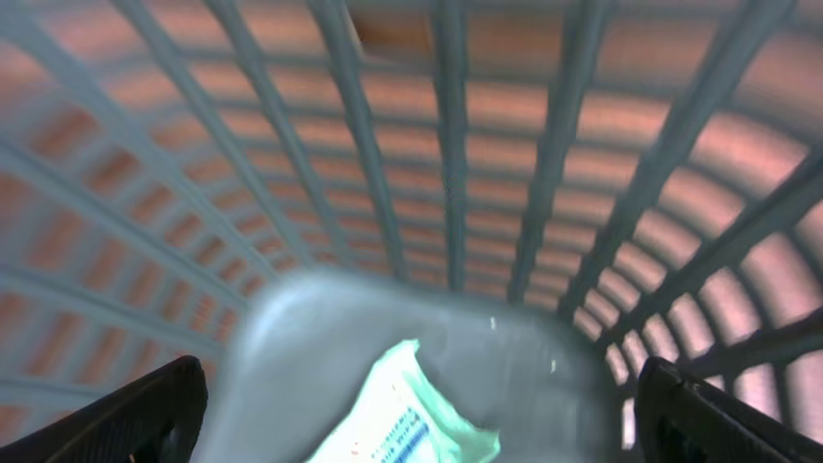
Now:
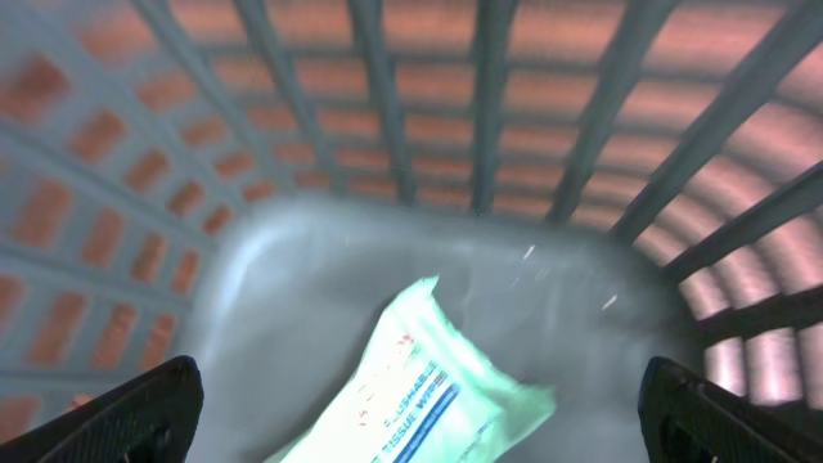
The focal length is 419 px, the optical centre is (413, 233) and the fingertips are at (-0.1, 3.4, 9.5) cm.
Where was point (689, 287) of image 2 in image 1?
[611, 360]
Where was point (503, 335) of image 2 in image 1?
[468, 387]
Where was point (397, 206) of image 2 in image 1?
[392, 280]
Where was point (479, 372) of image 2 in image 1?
[445, 416]
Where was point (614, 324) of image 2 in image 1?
[554, 384]
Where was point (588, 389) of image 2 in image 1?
[532, 434]
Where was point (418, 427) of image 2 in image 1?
[396, 458]
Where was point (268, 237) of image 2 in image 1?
[289, 299]
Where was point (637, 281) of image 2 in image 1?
[573, 351]
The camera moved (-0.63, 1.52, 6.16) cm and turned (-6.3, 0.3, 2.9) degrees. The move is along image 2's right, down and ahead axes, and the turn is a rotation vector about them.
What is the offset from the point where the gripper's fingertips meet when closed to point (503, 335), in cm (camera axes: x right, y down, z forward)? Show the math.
Same point in image 1: (468, 387)
Lens distortion: small
With the camera's turn undone = (468, 387) rotated by (6.3, -0.3, -2.9) degrees = (470, 334)
Disparity in x = 470 - 503 = -33 px
Pixels from centre = 470 - 413 = 57 px
Depth = (focal length * move right - pixels from centre * move ahead) / disparity = (419 * (-0.63) - 57 * 6.16) / (-33) = (-263.97 - 351.12) / (-33) = -615.09 / (-33) = 18.6 cm
Right of the camera = (x - centre x) * depth / focal length = (503 - 413) * 18.6 / 419 = 4.0 cm
Down from the camera = (y - centre y) * depth / focal length = (335 - 233) * 18.6 / 419 = 4.5 cm
From the fingertips = (right, down, depth) - fingertips = (4.0, 4.5, 18.6) - (-0.1, 3.4, 9.5) = (4.1, 1.1, 9.1) cm
Is that point where the fingertips would close? no
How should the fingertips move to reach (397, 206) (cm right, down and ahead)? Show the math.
Same point in image 1: (392, 280)
Lens distortion: small
With the camera's turn undone = (392, 280) rotated by (6.3, -0.3, -2.9) degrees = (391, 235)
Disparity in y = 235 - 206 = 29 px
Pixels from centre = 235 - 233 = 2 px
Depth = (focal length * move down - pixels from centre * move ahead) / disparity = (419 * 1.52 - 2 * 6.16) / 29 = (636.88 - 12.32) / 29 = 624.56 / 29 = 21.5 cm
Right of the camera = (x - centre x) * depth / focal length = (397 - 413) * 21.5 / 419 = -0.8 cm
Down from the camera = (y - centre y) * depth / focal length = (206 - 233) * 21.5 / 419 = -1.4 cm
From the fingertips = (right, down, depth) - fingertips = (-0.8, -1.4, 21.5) - (-0.1, 3.4, 9.5) = (-0.7, -4.8, 12.0) cm
Is that point where the fingertips would close? no
